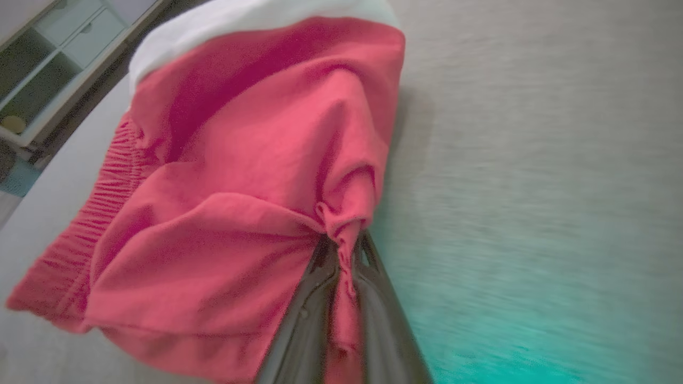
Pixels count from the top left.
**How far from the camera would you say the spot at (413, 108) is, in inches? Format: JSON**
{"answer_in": 5.1}

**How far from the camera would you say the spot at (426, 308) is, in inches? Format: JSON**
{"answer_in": 3.6}

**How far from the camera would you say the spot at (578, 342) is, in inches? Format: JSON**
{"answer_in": 2.8}

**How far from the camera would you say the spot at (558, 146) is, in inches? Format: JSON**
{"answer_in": 3.8}

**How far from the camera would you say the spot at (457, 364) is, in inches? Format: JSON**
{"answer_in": 3.2}

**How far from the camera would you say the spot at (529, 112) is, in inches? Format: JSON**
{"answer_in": 4.2}

